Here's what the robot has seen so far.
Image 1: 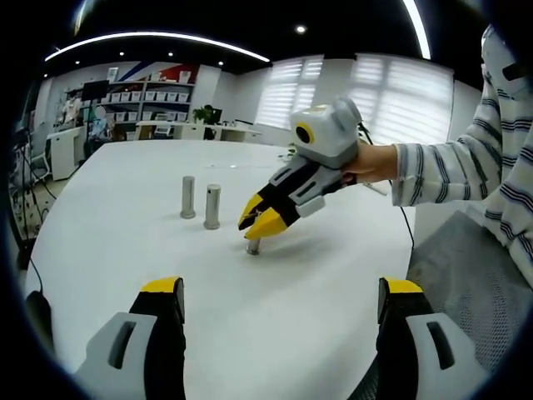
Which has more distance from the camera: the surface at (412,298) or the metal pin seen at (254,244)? The metal pin seen at (254,244) is more distant.
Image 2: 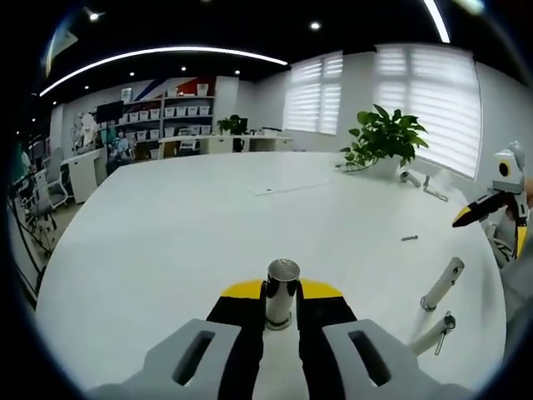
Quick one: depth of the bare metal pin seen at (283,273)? Looks like 0.10 metres.
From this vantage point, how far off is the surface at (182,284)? It's about 0.14 metres away.
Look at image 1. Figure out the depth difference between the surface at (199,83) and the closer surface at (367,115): By about 1.70 metres.
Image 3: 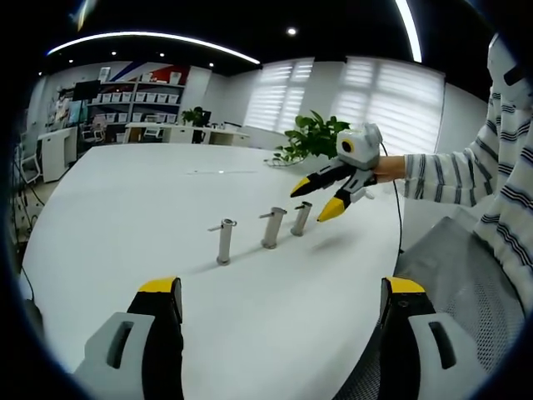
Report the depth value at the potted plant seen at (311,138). I'd say 0.89 metres.
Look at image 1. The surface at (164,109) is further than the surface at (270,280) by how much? Roughly 3.35 metres farther from the camera.
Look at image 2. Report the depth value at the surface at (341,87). Estimated at 2.53 metres.
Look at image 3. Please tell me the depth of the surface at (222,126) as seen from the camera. Looks like 3.69 metres.
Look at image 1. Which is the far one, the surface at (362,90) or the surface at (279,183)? Looks like the surface at (362,90).
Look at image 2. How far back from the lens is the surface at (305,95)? I'd estimate 3.31 metres.
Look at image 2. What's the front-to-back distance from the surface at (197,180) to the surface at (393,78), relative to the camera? The surface at (393,78) is 1.28 metres farther back.
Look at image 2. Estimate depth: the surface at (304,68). Looks like 3.16 metres.
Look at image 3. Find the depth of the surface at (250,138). The depth is 3.95 metres.
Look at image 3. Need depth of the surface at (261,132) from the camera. Roughly 3.71 metres from the viewpoint.
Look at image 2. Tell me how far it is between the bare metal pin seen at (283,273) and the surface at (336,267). Estimated: 0.12 metres.
